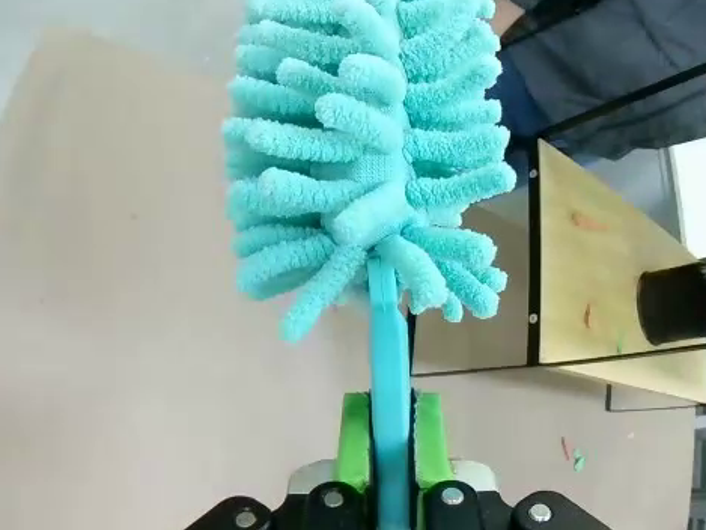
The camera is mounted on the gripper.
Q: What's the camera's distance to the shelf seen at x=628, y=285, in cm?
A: Close to 50.2 cm.
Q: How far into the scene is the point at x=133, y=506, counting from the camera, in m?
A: I'd say 0.357 m.
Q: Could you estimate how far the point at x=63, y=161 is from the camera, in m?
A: About 0.376 m from the camera.
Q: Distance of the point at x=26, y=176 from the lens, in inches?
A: Its depth is about 14.1 in.
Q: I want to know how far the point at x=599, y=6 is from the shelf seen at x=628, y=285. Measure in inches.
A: 15.0 in or so.
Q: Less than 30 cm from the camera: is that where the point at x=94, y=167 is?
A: No
